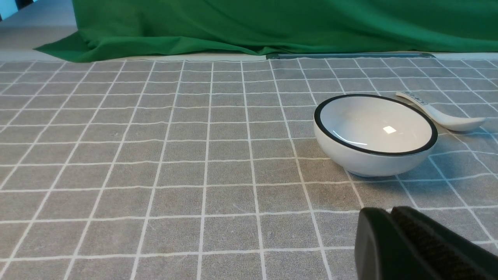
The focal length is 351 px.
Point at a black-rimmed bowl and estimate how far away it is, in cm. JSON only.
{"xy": [375, 134], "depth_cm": 37.1}
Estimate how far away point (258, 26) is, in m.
0.594
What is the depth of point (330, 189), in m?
0.341
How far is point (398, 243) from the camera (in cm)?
9.3
